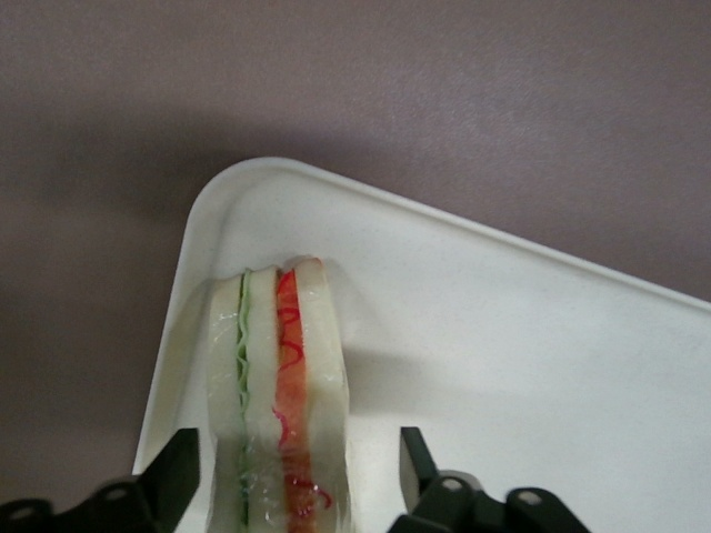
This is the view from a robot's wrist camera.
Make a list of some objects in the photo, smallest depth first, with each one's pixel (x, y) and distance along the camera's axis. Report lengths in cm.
1. wrapped sandwich: [278, 386]; 14.7 cm
2. white tray: [518, 362]; 19.7 cm

